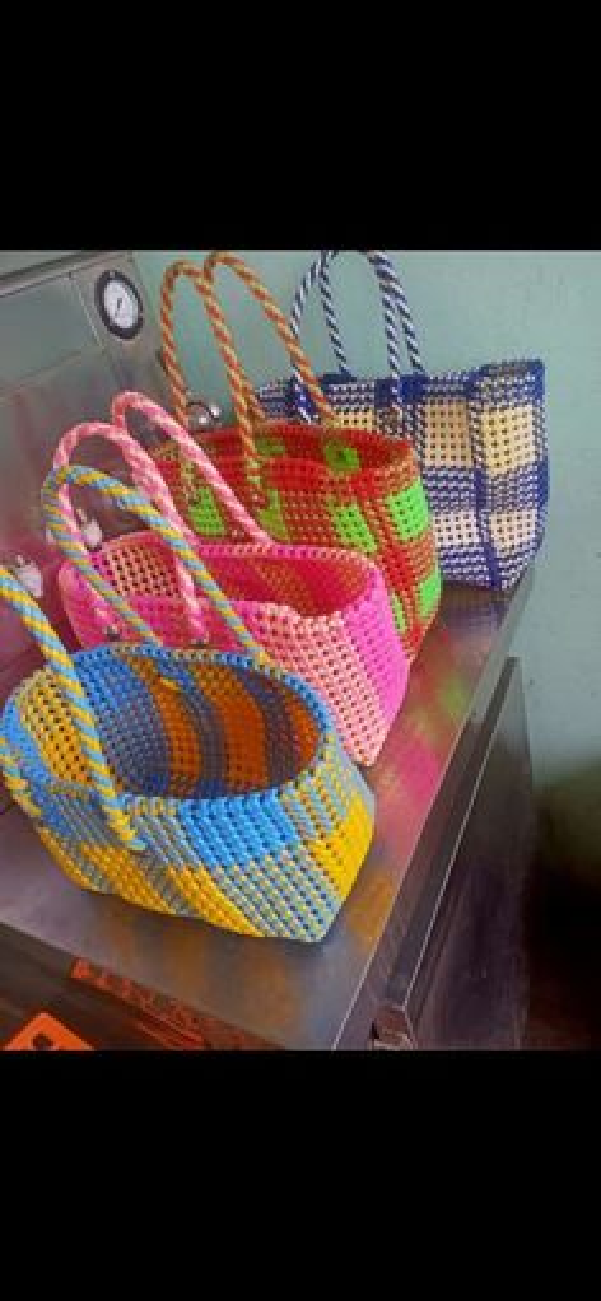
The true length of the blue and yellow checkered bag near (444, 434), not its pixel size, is 41.6 centimeters.
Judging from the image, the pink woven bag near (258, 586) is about 41.6 centimeters long.
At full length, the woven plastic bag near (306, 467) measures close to 47.5 centimeters.
